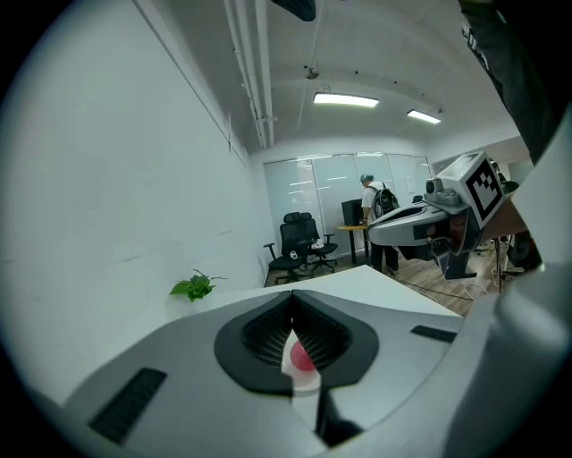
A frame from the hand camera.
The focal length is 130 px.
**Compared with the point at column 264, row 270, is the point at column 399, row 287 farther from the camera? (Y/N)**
N

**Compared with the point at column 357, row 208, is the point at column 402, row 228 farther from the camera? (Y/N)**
N

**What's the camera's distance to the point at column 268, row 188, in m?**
2.85 meters

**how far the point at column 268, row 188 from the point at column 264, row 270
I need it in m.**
1.72 meters

